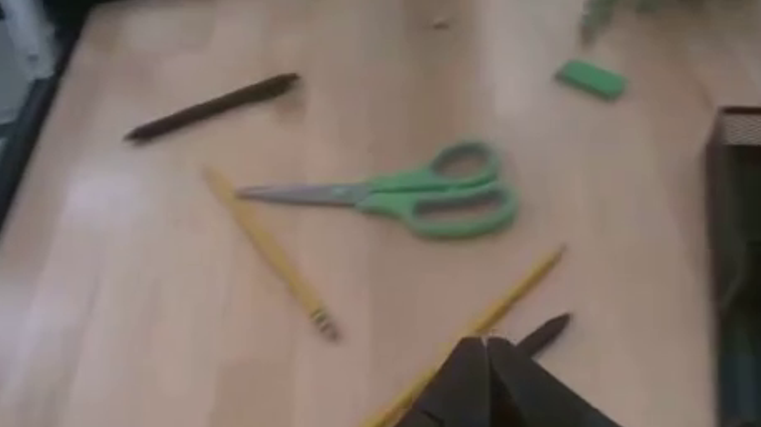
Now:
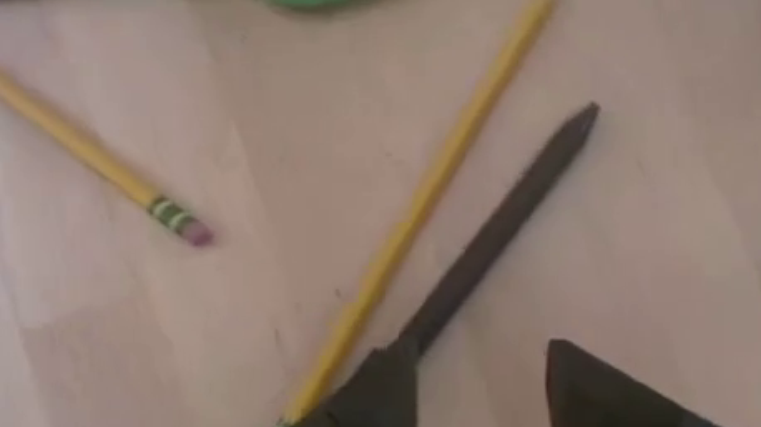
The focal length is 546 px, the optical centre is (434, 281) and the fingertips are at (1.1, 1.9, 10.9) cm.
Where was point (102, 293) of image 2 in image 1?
[269, 352]
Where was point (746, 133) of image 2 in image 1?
[658, 350]
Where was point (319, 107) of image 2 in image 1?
[420, 285]
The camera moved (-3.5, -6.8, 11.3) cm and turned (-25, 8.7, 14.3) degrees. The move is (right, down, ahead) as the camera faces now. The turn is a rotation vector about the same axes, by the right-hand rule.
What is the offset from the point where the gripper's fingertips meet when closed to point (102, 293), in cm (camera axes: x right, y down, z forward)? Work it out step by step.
In image 1: (269, 352)
Lens distortion: small
With the camera's turn undone = (269, 352) rotated by (25, -8.7, -14.3) degrees = (162, 162)
Shift in y = 162 - 293 = -131 px
Pixels from centre = 162 - 281 = -119 px
Depth = (focal length · move down - pixels from centre · move ahead) / shift = (546 · (-6.8) - (-119) · 11.3) / (-131) = (-3712.8 - (-1344.7)) / (-131) = -2368.1 / (-131) = 18.1 cm
Right of the camera = (x - centre x) · depth / focal length = (102 - 434) · 18.1 / 546 = -11.0 cm
Down from the camera = (y - centre y) · depth / focal length = (293 - 281) · 18.1 / 546 = 0.4 cm
Offset = (right, down, depth) - fingertips = (-11.0, 0.4, 18.1) - (1.1, 1.9, 10.9) = (-12.1, -1.5, 7.2) cm
Between the fingers? no
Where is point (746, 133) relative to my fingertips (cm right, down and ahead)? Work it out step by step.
In image 1: (658, 350)
Lens distortion: small
With the camera's turn undone = (658, 350) rotated by (25, -8.7, -14.3) degrees = (556, 61)
Shift in x = 556 - 746 = -190 px
Pixels from centre = 556 - 434 = 122 px
Depth = (focal length · move right - pixels from centre · move ahead) / shift = (546 · (-3.5) - 122 · 11.3) / (-190) = (-1911 - 1378.6) / (-190) = -3289.6 / (-190) = 17.3 cm
Right of the camera = (x - centre x) · depth / focal length = (746 - 434) · 17.3 / 546 = 9.9 cm
Down from the camera = (y - centre y) · depth / focal length = (133 - 281) · 17.3 / 546 = -4.7 cm
Offset = (right, down, depth) - fingertips = (9.9, -4.7, 17.3) - (1.1, 1.9, 10.9) = (8.8, -6.6, 6.4) cm
Between the fingers? no
